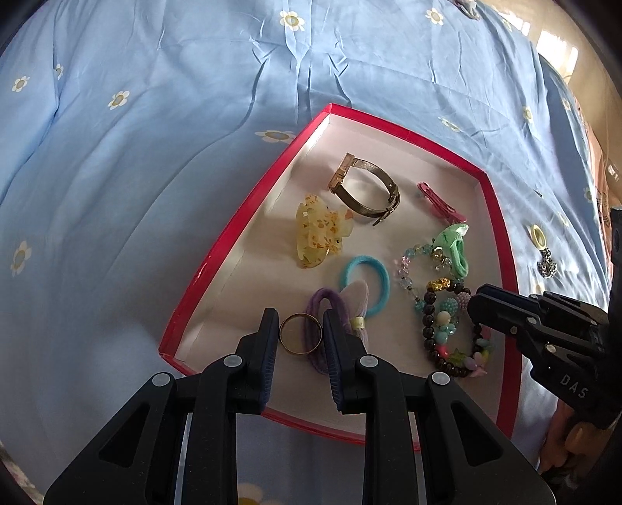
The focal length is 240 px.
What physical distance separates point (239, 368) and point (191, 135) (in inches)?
10.04

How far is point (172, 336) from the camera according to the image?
0.093 metres

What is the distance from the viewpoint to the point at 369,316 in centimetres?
13.5

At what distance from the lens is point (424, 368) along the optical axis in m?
0.120

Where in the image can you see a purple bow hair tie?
[342,315]

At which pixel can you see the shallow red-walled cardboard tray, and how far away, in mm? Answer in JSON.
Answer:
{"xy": [229, 237], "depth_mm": 127}

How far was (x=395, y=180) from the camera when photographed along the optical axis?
0.690 feet

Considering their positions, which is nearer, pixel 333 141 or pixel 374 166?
pixel 374 166

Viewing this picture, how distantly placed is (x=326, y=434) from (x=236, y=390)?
1.73 inches

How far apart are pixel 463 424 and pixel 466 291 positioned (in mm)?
118

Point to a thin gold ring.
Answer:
(300, 339)

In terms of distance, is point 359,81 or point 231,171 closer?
point 231,171

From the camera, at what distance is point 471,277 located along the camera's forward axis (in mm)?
160

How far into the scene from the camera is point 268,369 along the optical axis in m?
0.080

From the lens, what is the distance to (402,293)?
5.75 inches

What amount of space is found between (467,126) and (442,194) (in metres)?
0.261

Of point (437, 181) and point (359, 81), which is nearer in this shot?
point (437, 181)

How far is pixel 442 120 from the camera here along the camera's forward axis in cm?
30.9

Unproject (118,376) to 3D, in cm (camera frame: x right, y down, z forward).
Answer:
(-9.9, 6.6, 9.0)

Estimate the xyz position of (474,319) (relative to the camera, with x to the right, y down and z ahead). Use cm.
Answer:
(11.5, 4.3, 12.4)
